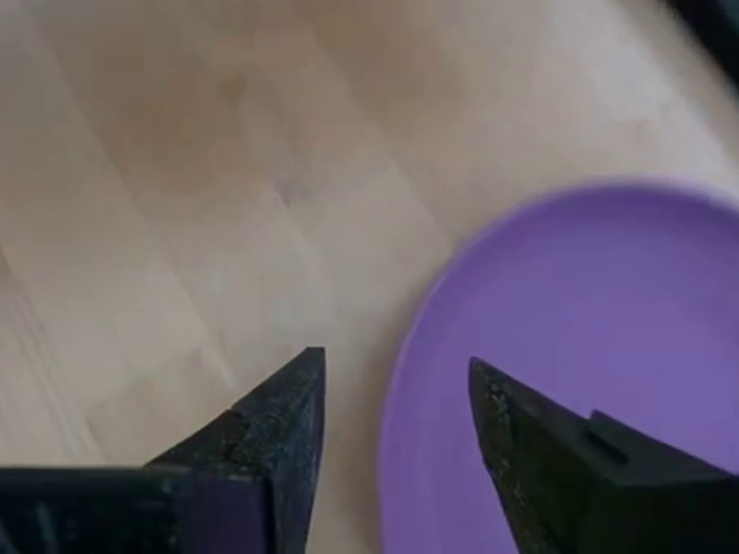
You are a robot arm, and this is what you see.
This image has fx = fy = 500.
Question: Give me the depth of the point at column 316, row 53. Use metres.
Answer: 0.199 m.

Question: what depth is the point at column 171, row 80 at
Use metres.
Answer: 0.185 m.

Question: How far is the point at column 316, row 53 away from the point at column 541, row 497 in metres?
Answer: 0.181 m.

